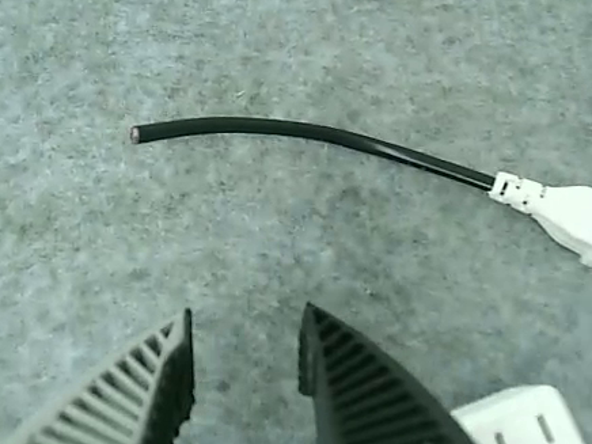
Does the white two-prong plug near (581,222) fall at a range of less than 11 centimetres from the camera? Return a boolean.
false
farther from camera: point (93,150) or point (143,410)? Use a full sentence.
When point (93,150) and point (143,410) are compared by camera distance, the farther is point (93,150).
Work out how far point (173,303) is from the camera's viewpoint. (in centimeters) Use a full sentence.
The camera sees point (173,303) at a depth of 17.9 centimetres.
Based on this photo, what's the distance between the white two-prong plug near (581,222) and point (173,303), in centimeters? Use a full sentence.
From the white two-prong plug near (581,222) to point (173,303) it is 12.6 centimetres.
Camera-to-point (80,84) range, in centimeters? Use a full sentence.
The estimated depth of point (80,84) from the camera is 20.8 centimetres.
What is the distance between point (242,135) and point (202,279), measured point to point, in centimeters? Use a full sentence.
The real-world distance between point (242,135) and point (202,279) is approximately 5.3 centimetres.
